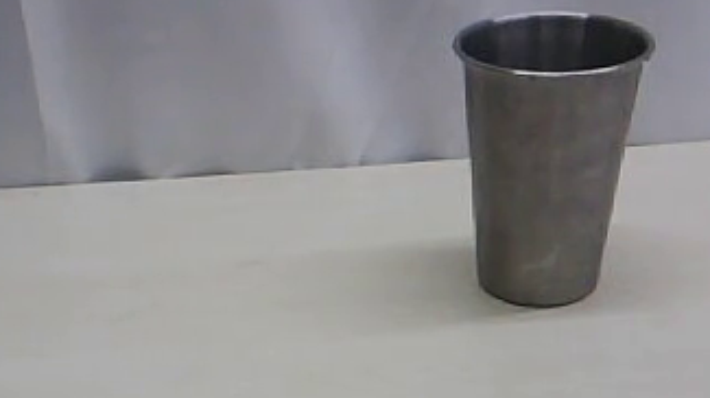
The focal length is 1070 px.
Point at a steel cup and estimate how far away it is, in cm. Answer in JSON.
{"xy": [549, 156], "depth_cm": 47.4}
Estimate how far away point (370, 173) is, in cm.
67.2
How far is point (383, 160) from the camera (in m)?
0.69
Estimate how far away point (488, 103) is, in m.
0.47
